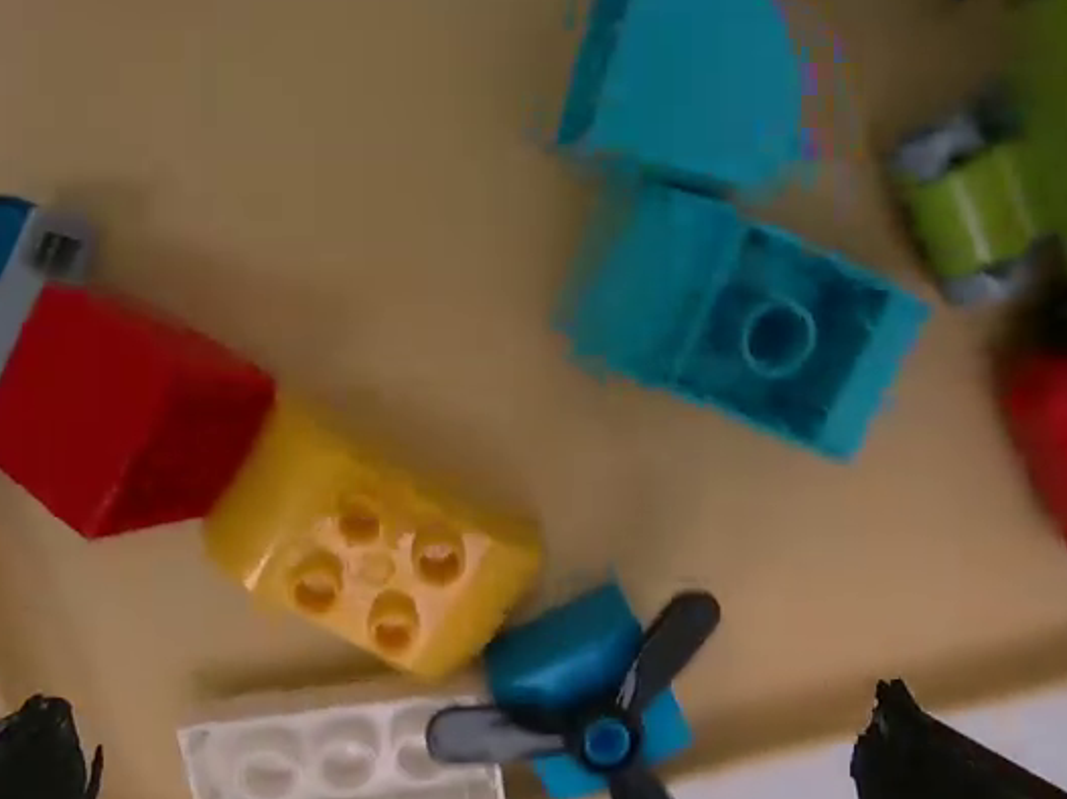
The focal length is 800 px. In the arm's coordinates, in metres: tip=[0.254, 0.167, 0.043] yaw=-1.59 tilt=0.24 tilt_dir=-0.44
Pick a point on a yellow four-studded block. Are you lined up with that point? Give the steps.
Yellow four-studded block: at (374, 554)
Going straight down, the gripper lands at: (436, 576)
Error right in the picture ≈ -0.011 m
Error up in the picture ≈ 0.005 m
Picture right, in the arm's axes = (cos(yaw), sin(yaw)) = (cos(-1.59), sin(-1.59)) = (-0.019, -1.000)
Picture up, in the arm's axes = (-sin(yaw), cos(yaw)) = (1.000, -0.019)
Move = error right * picture right + error up * picture up = -0.011 * (-0.019, -1.000) + 0.005 * (1.000, -0.019) = (0.005, 0.011) m
Target = tip + move = (0.254, 0.167) + (0.005, 0.011) = (0.259, 0.178) m
Length of the move = sqrt(0.005^2 + 0.011^2) = 0.012 m
Lined up (within 0.02 m)? 0.012 < 0.02, so yes
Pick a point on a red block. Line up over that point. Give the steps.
Red block: at (122, 414)
Going straight down, the gripper lands at: (436, 576)
Error right in the picture ≈ -0.050 m
Error up in the picture ≈ 0.034 m
Picture right, in the arm's axes = (cos(yaw), sin(yaw)) = (cos(-1.59), sin(-1.59)) = (-0.019, -1.000)
Picture up, in the arm's axes = (-sin(yaw), cos(yaw)) = (1.000, -0.019)
Move = error right * picture right + error up * picture up = -0.050 * (-0.019, -1.000) + 0.034 * (1.000, -0.019) = (0.035, 0.049) m
Target = tip + move = (0.254, 0.167) + (0.035, 0.049) = (0.289, 0.216) m
Length of the move = sqrt(0.035^2 + 0.049^2) = 0.060 m
Lined up before moving (within 0.02 m)? 0.060 >= 0.02, so no
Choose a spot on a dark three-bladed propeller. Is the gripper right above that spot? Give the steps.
Dark three-bladed propeller: at (605, 737)
Going straight down, the gripper lands at: (436, 576)
Error right in the picture ≈ 0.032 m
Error up in the picture ≈ -0.032 m
Picture right, in the arm's axes = (cos(yaw), sin(yaw)) = (cos(-1.59), sin(-1.59)) = (-0.019, -1.000)
Picture up, in the arm's axes = (-sin(yaw), cos(yaw)) = (1.000, -0.019)
Move = error right * picture right + error up * picture up = 0.032 * (-0.019, -1.000) + (-0.032) * (1.000, -0.019) = (-0.033, -0.031) m
Target = tip + move = (0.254, 0.167) + (-0.033, -0.031) = (0.221, 0.136) m
Length of the move = sqrt((-0.033)^2 + (-0.031)^2) = 0.045 m
Lined up (within 0.02 m)? 0.045 >= 0.02, so no
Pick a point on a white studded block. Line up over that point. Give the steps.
White studded block: at (333, 775)
Going straight down, the gripper lands at: (436, 576)
Error right in the picture ≈ -0.022 m
Error up in the picture ≈ -0.050 m
Picture right, in the arm's axes = (cos(yaw), sin(yaw)) = (cos(-1.59), sin(-1.59)) = (-0.019, -1.000)
Picture up, in the arm's axes = (-sin(yaw), cos(yaw)) = (1.000, -0.019)
Move = error right * picture right + error up * picture up = -0.022 * (-0.019, -1.000) + (-0.050) * (1.000, -0.019) = (-0.050, 0.023) m
Target = tip + move = (0.254, 0.167) + (-0.050, 0.023) = (0.204, 0.190) m
Length of the move = sqrt((-0.050)^2 + 0.023^2) = 0.055 m
Lined up before moving (within 0.02 m)? 0.055 >= 0.02, so no
